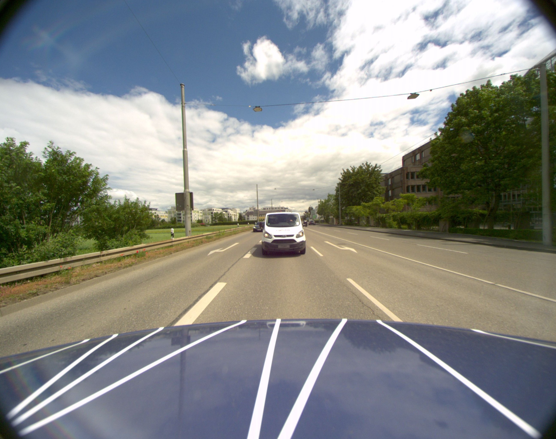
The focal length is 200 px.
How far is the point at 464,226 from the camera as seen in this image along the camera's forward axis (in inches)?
803

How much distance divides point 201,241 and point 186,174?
4564 millimetres

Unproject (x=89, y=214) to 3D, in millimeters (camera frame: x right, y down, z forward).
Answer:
(-5421, -197, 5585)

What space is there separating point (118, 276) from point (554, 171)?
19.9 meters

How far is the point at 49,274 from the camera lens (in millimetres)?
4860

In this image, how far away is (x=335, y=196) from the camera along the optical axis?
56081 mm

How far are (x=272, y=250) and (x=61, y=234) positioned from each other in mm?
6436

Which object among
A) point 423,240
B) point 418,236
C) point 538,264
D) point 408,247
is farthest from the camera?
point 418,236

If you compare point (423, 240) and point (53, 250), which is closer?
point (53, 250)

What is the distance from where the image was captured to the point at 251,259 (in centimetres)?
850

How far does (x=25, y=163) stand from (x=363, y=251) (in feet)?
38.9

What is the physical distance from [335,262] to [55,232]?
878 centimetres

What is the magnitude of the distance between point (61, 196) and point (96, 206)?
0.78m

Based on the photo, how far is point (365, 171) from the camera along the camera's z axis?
46.1 m

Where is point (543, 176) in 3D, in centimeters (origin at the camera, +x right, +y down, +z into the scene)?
(1429, -244, 1055)

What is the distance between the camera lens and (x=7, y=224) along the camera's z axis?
4.35m

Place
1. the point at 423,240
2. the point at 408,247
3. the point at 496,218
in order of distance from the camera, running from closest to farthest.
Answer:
1. the point at 408,247
2. the point at 423,240
3. the point at 496,218

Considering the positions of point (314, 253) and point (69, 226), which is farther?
point (314, 253)

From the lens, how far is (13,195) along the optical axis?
4444 millimetres

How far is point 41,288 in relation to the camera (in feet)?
15.0

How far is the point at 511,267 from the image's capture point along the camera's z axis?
652cm

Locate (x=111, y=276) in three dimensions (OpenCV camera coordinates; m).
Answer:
(-4.87, 1.59, 5.65)

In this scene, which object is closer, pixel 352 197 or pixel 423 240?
pixel 423 240
